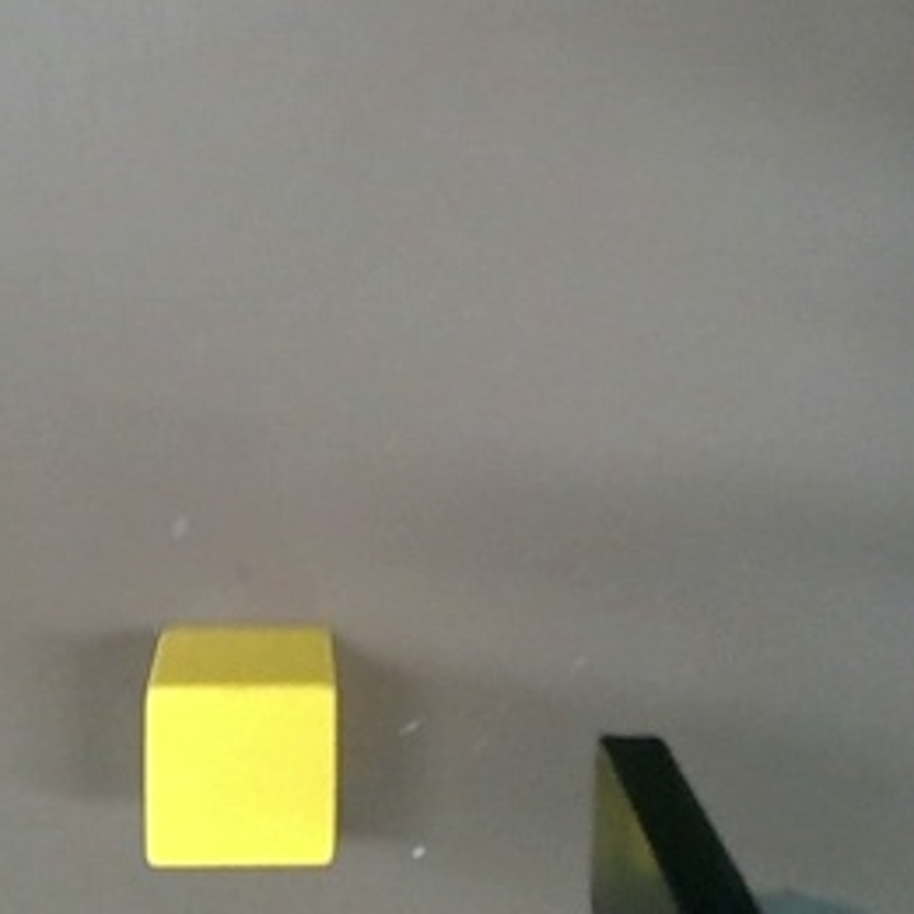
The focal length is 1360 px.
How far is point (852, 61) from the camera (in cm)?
37.8
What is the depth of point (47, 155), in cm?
38.5
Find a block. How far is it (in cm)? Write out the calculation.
Location: (239, 705)
Endpoints: (239, 628), (239, 866)
Size in the image = 866 − 628 = 238 px
Actual size ≈ 6.3 cm
Distance = focal length × actual size / size in the image = 1360 × 6.3 / 238 = 36.0 cm
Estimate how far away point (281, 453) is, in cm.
39.1
